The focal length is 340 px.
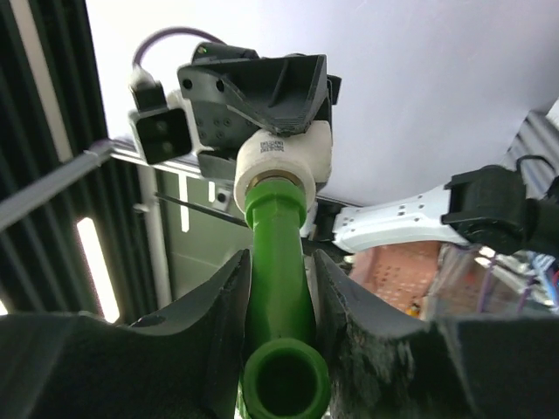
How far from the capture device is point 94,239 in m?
2.53

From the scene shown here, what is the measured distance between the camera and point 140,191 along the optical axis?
300.8 centimetres

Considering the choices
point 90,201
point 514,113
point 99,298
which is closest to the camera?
point 514,113

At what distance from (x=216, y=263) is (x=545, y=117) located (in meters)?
3.15

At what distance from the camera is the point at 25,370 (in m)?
0.03

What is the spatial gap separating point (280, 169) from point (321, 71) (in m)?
0.08

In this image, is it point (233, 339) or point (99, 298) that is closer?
point (233, 339)

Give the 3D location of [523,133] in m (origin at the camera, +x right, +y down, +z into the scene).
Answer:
(0.426, -0.141, 0.598)

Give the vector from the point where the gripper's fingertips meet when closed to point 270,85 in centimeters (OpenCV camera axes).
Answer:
(-0.7, -9.8, 6.4)

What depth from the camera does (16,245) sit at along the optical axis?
2.02m

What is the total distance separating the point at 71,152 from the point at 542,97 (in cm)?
243.0

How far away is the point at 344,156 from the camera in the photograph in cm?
75.0

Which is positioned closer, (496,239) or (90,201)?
(496,239)

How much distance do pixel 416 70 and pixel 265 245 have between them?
61.5cm

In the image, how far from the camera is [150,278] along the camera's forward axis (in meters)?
3.58

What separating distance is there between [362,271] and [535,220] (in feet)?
1.81

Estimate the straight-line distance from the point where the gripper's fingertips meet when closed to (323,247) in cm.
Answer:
41.2

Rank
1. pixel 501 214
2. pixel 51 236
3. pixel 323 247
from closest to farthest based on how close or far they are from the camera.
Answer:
pixel 501 214 → pixel 323 247 → pixel 51 236

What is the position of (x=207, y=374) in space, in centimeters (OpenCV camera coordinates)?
(-1.3, 2.9, 6.1)

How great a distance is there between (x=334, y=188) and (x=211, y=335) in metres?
0.76

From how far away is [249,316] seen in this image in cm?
10.0

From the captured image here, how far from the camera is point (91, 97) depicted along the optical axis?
220.3 centimetres

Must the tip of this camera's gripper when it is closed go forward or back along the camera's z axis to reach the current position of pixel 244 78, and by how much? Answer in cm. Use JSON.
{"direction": "forward", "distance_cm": 6.6}

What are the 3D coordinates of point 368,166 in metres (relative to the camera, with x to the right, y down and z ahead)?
(0.187, -0.103, 0.748)

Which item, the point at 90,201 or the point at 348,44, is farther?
the point at 90,201

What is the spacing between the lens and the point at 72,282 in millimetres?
2464

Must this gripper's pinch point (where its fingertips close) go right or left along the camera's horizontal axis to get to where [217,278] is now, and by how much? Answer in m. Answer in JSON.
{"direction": "left", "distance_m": 0.019}
